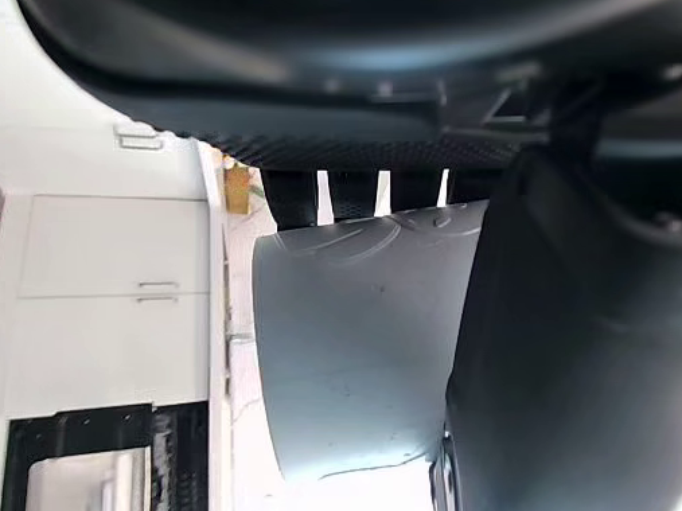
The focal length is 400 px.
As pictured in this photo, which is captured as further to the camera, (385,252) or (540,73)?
(385,252)

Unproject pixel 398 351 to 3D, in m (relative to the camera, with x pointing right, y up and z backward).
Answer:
(0.013, -0.021, -0.085)

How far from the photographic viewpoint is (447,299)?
87 mm

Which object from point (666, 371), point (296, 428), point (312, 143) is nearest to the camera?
point (666, 371)

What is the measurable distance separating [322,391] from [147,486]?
1.27 meters

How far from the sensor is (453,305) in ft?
0.28

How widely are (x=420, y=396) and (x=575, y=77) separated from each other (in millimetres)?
65

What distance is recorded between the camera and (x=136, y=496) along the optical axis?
106.5 centimetres

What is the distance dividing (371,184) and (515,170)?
74mm

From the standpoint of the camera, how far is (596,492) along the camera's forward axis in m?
0.05

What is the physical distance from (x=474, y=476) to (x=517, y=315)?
1.33 inches

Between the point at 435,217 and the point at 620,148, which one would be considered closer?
the point at 620,148

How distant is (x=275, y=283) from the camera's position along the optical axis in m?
0.09

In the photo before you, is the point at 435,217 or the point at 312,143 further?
the point at 435,217

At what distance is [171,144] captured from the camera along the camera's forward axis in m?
1.48

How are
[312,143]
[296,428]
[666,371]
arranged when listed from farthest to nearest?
[296,428], [312,143], [666,371]

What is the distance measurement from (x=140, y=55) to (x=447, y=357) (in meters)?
0.07

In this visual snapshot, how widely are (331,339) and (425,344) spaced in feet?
0.07

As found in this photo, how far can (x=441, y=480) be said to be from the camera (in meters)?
0.09

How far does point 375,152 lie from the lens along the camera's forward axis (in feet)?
0.24

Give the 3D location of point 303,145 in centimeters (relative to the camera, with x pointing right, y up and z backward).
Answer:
(-0.6, 1.9, -7.0)

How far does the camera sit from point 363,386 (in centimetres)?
8.6

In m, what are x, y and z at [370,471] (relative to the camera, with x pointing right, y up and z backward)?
(0.008, -0.055, -0.099)
